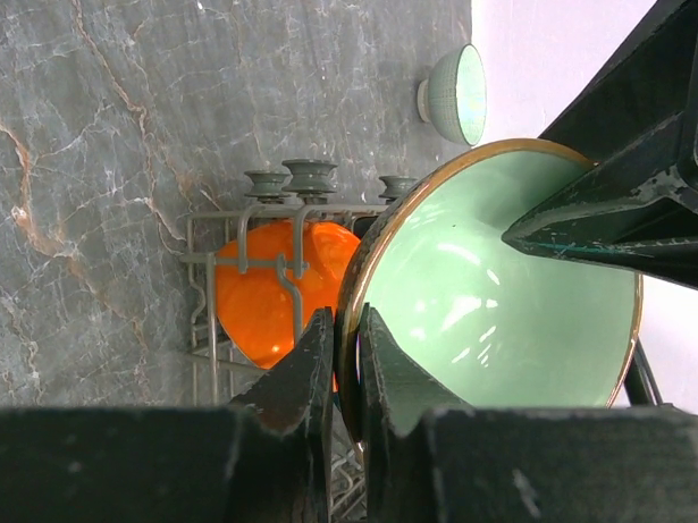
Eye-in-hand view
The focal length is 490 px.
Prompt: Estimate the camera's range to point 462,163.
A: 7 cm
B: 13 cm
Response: B

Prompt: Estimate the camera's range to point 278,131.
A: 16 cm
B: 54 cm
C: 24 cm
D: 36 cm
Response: D

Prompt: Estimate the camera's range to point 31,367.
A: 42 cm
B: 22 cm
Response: B

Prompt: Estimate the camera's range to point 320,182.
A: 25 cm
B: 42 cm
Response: A

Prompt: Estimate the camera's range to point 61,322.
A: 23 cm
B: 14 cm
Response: A

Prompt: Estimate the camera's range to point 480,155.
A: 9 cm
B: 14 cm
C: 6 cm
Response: B

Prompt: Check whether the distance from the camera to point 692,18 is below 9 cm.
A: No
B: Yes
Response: A

